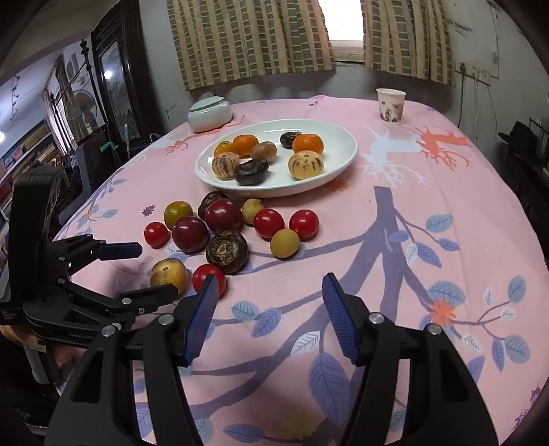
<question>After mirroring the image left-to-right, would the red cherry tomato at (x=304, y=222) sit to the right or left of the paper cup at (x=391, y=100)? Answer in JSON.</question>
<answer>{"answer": "right"}</answer>
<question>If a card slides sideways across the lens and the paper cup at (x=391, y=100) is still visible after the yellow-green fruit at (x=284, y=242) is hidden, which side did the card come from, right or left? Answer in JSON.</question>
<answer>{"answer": "left"}</answer>
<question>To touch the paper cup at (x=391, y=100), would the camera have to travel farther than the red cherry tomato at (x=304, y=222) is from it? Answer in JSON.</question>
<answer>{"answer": "yes"}</answer>
